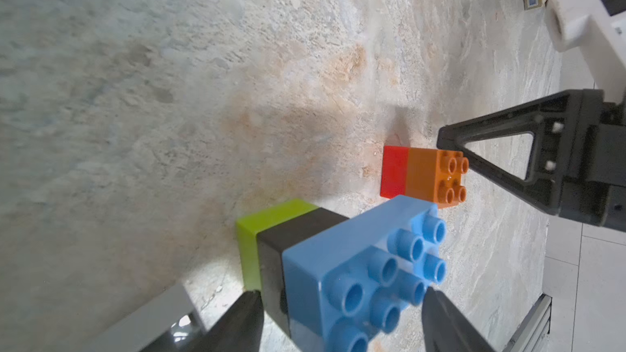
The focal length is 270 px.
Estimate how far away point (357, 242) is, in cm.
8.4
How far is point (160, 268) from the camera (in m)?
0.091
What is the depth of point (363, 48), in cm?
15.1
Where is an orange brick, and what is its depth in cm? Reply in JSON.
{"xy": [437, 168], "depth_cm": 14.6}
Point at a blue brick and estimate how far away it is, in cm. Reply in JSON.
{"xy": [361, 269], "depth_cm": 7.9}
